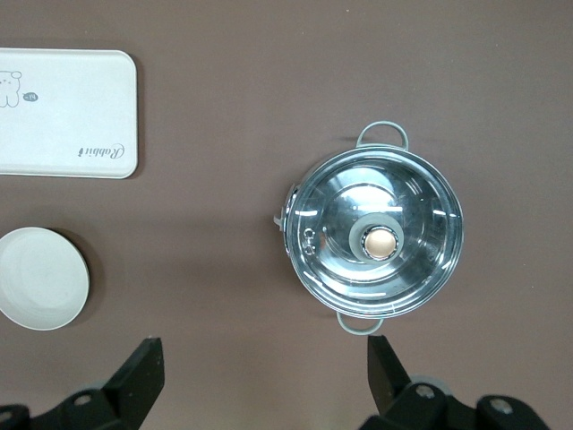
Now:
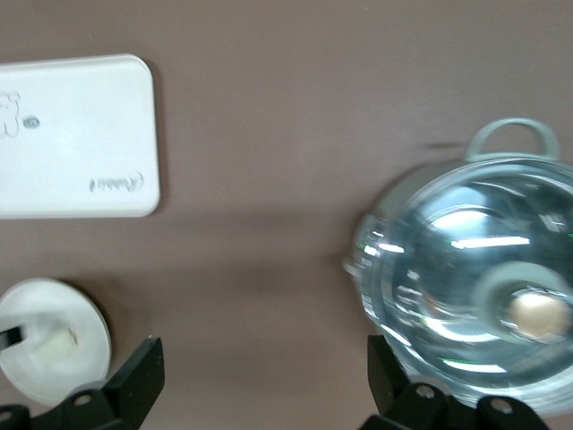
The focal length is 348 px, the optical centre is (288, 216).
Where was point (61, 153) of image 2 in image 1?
[55, 124]
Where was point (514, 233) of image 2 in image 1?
[394, 203]
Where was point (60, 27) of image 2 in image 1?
[60, 21]
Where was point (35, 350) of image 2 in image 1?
[23, 287]
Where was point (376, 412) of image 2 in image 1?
on the gripper
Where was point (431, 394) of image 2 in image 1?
on the gripper
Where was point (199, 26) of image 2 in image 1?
[175, 33]
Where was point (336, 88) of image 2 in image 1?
[278, 90]
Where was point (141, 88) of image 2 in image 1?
[126, 77]
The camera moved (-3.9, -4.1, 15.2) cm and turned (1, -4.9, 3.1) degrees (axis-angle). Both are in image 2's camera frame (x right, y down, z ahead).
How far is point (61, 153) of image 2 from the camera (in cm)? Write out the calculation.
Same point in image 1: (55, 124)
Lens distortion: small
With the camera's turn undone = (55, 124) rotated by (-1, 4.9, -3.1) degrees = (93, 146)
Parallax in x = 93 − 61 = 32 px
Pixels from centre = 93 − 288 = -195 px
Depth = (focal length × move right − pixels from centre × move ahead) / parallax = (348 × (-3.9) − (-195) × 15.2) / 32 = (-1357.2 − (-2964)) / 32 = 1606.8 / 32 = 50.2 cm
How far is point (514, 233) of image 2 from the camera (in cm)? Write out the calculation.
Same point in image 1: (394, 203)
Lens distortion: small
With the camera's turn undone = (394, 203) rotated by (-1, 4.9, -3.1) degrees = (427, 202)
Parallax in x = 427 − 514 = -87 px
Pixels from centre = 427 − 288 = 139 px
Depth = (focal length × move right − pixels from centre × move ahead) / parallax = (348 × (-3.9) − 139 × 15.2) / (-87) = (-1357.2 − 2112.8) / (-87) = -3470 / (-87) = 39.9 cm
